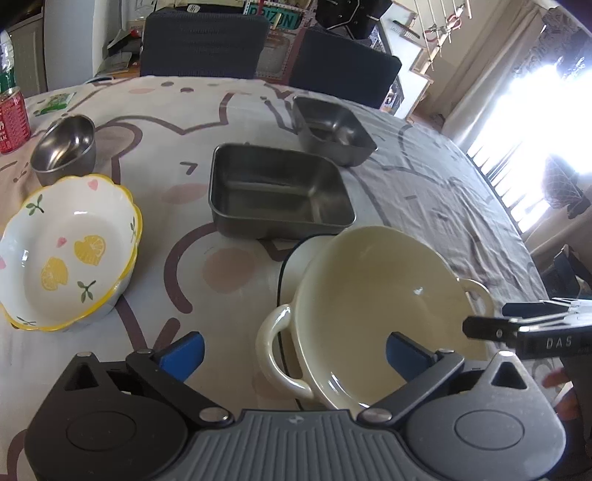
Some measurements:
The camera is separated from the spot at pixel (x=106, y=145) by 266 mm.
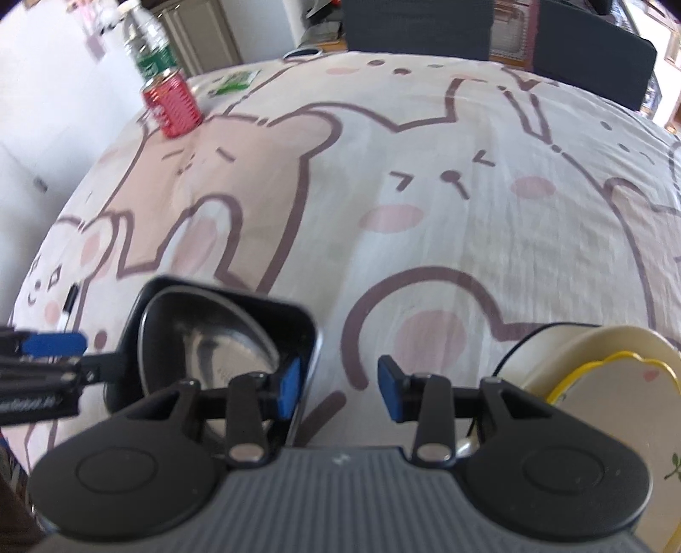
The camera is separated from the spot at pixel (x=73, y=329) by 245 mm.
